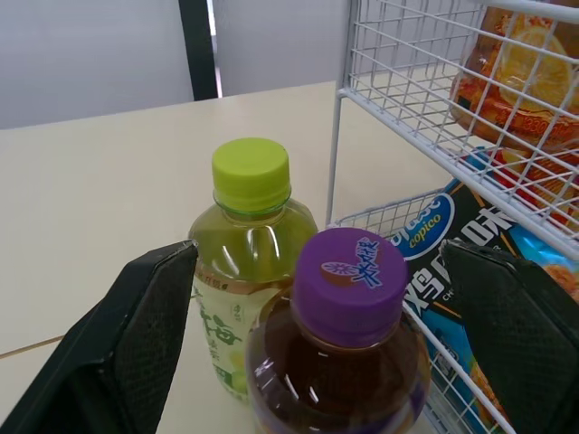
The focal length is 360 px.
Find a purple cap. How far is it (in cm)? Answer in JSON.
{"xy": [350, 282], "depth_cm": 8.7}
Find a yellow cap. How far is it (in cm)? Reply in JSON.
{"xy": [250, 166], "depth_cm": 12.8}
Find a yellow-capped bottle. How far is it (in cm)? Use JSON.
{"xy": [251, 235], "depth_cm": 14.1}
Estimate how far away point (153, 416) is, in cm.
6.9
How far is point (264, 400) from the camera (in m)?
0.106
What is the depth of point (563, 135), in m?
0.136
